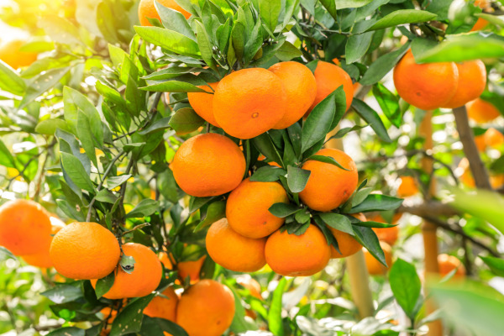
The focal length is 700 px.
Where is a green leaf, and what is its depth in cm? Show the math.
Pixel: (402, 18)
Opposite edges: (367, 28), (437, 15)
Size in pixels = √((437 - 367)² + (28 - 15)²) = 71 px
True size ≈ 7.3 cm
Distance = focal length · true size / size in pixels = 700 · 7.3 / 71 = 72.0 cm
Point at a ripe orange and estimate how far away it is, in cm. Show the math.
Pixel: (249, 102)
Opposite edges: (216, 119), (283, 85)
Size in pixels = √((283 - 216)² + (119 - 85)²) = 75 px
True size ≈ 7.1 cm
Distance = focal length · true size / size in pixels = 700 · 7.1 / 75 = 66.3 cm
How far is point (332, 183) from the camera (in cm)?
71.4
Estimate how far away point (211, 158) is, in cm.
69.8
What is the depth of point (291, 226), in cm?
72.4
